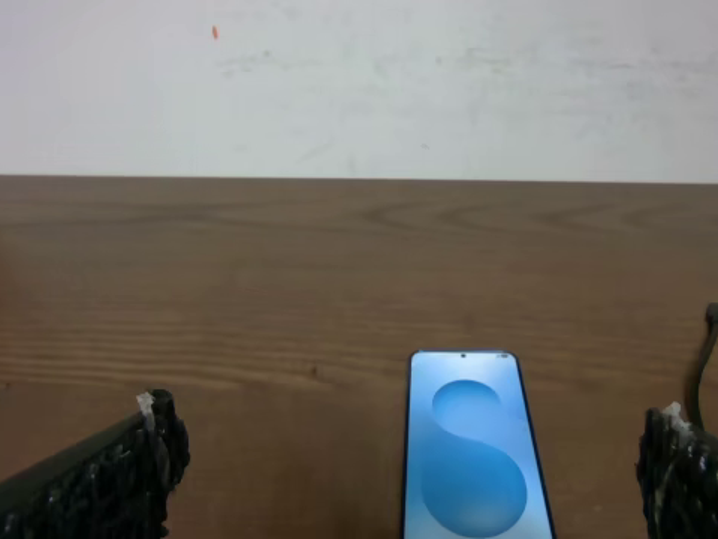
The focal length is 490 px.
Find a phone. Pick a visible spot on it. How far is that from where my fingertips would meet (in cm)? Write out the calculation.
Where the fingertips would meet: at (410, 441), depth ≈ 9.5 cm
Phone: at (476, 496), depth ≈ 24.9 cm
Ahead = object depth − fingertip depth = 24.9 − 9.5 = 15.4 cm
Right of the fingertips ≈ 3.2 cm
Down from the fingertips ≈ 8.3 cm
Total distance = √(ahead² + right² + down²) = √(15.4² + 3.2² + 8.3²) = 17.8 cm
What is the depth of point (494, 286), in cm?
42.1
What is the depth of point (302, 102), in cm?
56.4
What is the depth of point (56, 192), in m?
0.564
